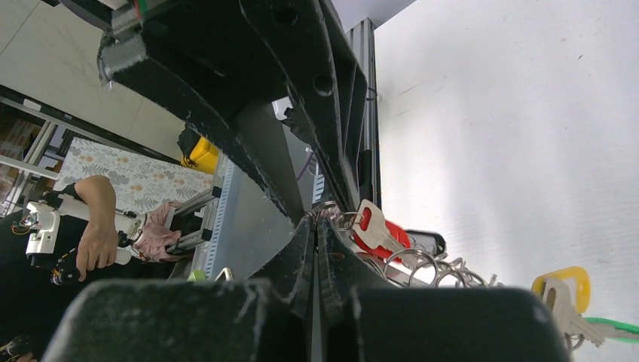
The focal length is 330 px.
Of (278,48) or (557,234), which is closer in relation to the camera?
(278,48)

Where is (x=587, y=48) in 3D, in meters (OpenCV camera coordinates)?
(0.298, -0.150, 0.359)

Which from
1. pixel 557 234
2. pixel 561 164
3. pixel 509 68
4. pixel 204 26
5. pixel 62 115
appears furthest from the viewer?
pixel 62 115

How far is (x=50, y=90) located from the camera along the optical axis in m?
2.21

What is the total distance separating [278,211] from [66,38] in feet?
8.57

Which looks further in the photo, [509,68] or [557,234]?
[509,68]

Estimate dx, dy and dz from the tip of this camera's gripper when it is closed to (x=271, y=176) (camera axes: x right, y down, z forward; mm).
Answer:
(-23, -22, 17)

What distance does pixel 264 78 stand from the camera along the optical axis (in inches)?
5.45

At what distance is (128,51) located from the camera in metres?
0.11

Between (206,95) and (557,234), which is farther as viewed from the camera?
(557,234)

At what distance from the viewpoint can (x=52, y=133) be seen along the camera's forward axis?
2412 millimetres

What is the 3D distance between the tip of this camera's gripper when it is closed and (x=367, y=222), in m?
0.04

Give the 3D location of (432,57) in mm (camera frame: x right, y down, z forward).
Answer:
(182, -204, 523)

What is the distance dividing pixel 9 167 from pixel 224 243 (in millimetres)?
2520

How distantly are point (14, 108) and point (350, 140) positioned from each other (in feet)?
10.31

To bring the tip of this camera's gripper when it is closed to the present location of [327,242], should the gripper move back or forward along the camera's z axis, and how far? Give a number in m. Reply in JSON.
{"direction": "back", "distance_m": 0.041}

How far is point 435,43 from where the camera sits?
0.53 meters

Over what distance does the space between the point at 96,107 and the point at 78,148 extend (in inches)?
14.07

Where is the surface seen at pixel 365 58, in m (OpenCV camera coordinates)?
(0.091, -0.248, 0.643)

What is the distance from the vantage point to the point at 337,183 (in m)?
0.16

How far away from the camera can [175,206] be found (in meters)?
1.05

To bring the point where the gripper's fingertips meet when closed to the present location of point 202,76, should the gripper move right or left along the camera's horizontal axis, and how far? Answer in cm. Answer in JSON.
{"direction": "left", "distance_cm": 4.6}

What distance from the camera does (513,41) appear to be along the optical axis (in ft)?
1.41

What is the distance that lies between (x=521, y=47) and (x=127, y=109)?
8.983ft

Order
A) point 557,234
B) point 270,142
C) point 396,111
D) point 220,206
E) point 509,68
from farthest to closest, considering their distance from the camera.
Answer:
point 220,206 > point 396,111 > point 509,68 > point 557,234 > point 270,142

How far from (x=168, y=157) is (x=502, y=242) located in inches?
105.80

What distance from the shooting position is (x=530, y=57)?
1.322 ft
